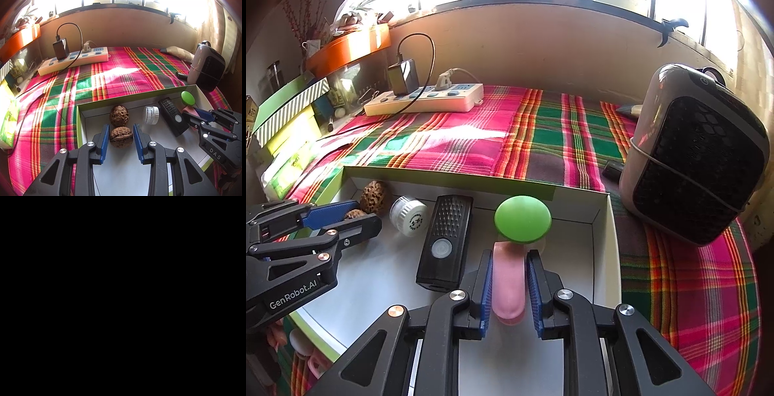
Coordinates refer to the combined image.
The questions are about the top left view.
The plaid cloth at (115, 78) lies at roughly 20.4 cm from the camera.
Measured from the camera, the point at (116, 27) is 32.5 cm away.
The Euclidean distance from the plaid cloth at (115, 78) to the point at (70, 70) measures 14.3 cm.
